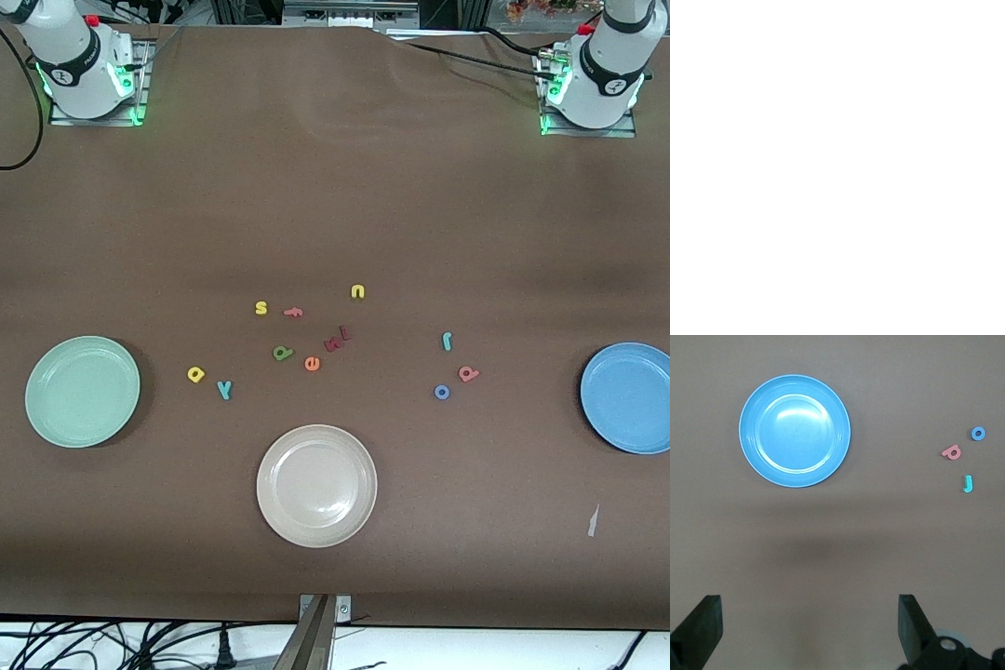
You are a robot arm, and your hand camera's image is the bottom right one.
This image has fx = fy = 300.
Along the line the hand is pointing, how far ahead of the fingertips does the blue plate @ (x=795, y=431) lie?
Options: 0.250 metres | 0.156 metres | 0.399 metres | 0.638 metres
0.399 metres
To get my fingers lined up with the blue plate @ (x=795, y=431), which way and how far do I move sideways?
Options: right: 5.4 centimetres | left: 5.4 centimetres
left: 5.4 centimetres
